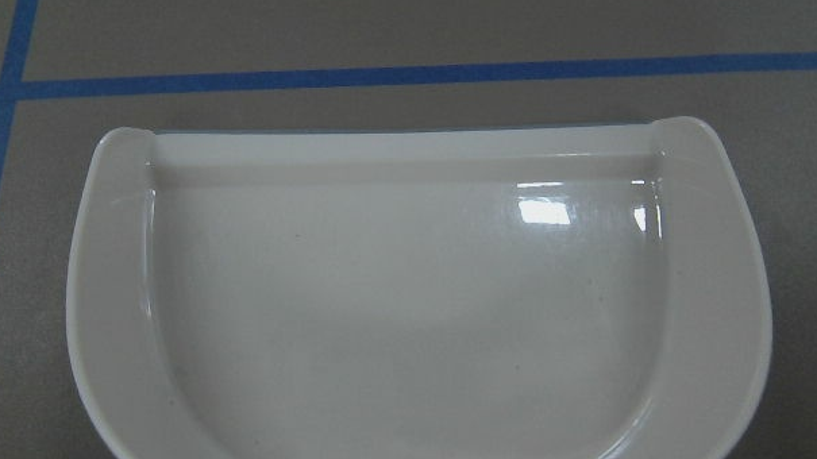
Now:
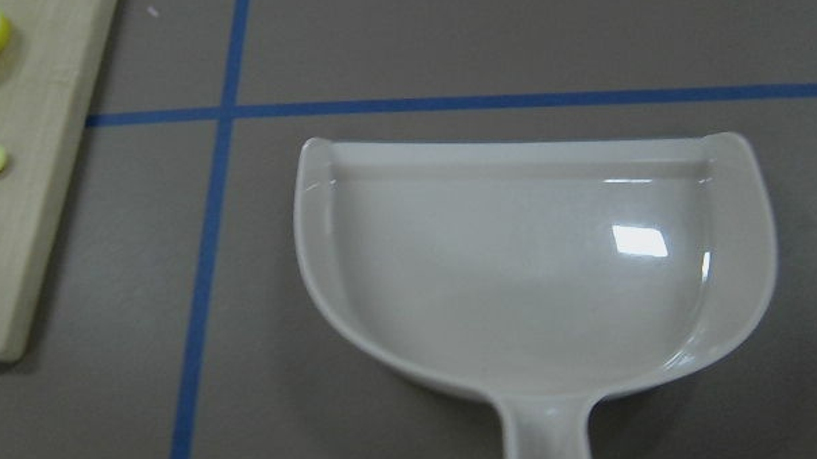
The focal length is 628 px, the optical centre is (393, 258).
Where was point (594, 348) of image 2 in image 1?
[518, 423]
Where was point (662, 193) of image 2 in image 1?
[602, 199]
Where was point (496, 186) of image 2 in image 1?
[382, 194]
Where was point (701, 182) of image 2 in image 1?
[653, 184]
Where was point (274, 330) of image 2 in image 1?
[61, 414]
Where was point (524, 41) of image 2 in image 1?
out of view
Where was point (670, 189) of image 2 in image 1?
[612, 194]
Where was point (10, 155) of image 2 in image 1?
out of view
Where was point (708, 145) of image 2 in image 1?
[658, 133]
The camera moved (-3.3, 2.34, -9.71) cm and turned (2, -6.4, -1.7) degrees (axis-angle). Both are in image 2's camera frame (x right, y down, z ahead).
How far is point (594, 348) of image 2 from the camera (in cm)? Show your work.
Match in image 1: (518, 423)
Lens distortion: small
Corrected for the turn = (518, 423) rotated by (-2, 6.4, 1.7) degrees = (589, 457)
Disparity in y = 457 - 348 = 109 px
Pixels from centre = 457 - 258 = 199 px
Depth = (focal length × move down - pixels from centre × move ahead) / disparity = (628 × 2.34 - 199 × (-9.71)) / 109 = (1469.52 - (-1932.29)) / 109 = 3401.81 / 109 = 31.2 cm
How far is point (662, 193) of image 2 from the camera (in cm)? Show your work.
Match in image 1: (602, 199)
Lens distortion: small
Corrected for the turn = (602, 199) rotated by (-2, 6.4, 1.7) degrees = (684, 226)
Disparity in y = 226 - 193 = 33 px
Pixels from centre = 226 - 258 = -32 px
Depth = (focal length × move down - pixels from centre × move ahead) / disparity = (628 × 2.34 - (-32) × (-9.71)) / 33 = (1469.52 - 310.72) / 33 = 1158.8 / 33 = 35.1 cm
